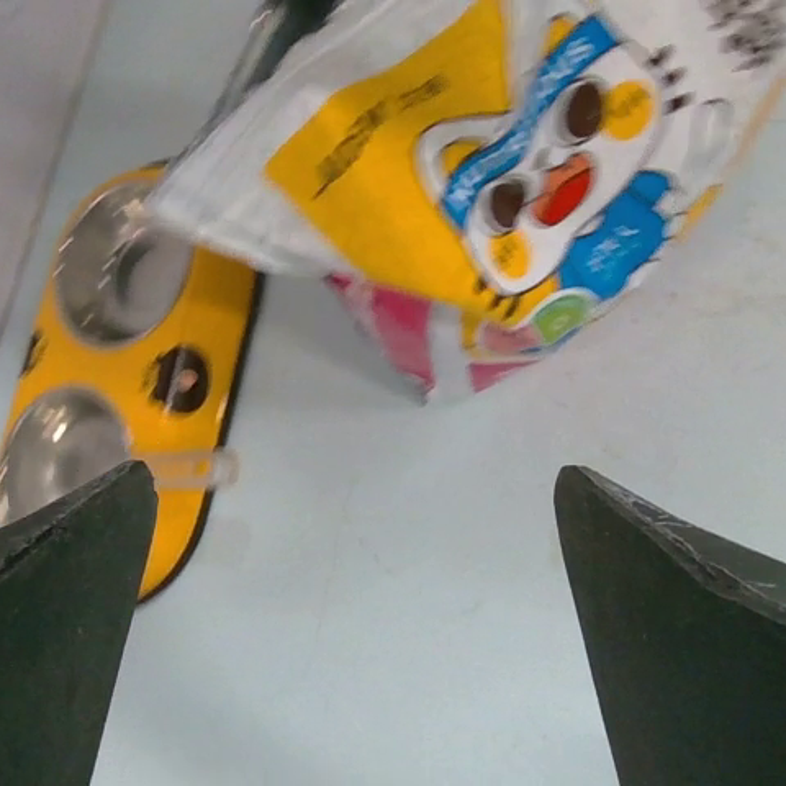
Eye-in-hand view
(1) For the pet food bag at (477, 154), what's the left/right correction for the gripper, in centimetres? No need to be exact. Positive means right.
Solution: +5
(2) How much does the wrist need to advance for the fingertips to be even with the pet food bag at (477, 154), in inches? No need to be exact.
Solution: 6
